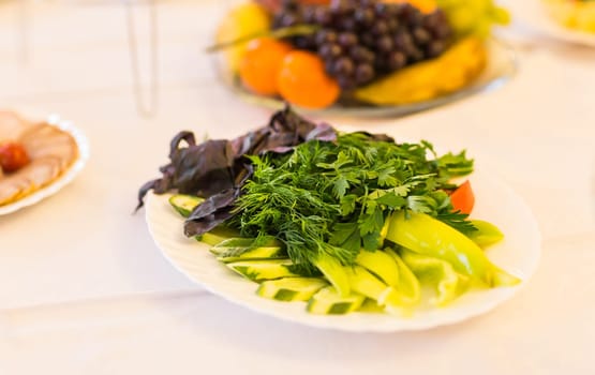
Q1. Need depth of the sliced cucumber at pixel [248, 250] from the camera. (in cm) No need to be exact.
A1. about 70 cm

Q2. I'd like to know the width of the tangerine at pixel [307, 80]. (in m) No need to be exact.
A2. about 0.06 m

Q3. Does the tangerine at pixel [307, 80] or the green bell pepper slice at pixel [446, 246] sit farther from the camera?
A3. the tangerine

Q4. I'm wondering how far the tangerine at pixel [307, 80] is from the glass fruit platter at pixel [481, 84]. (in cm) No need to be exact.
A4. about 19 cm

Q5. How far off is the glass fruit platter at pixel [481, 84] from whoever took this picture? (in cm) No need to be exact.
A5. about 105 cm

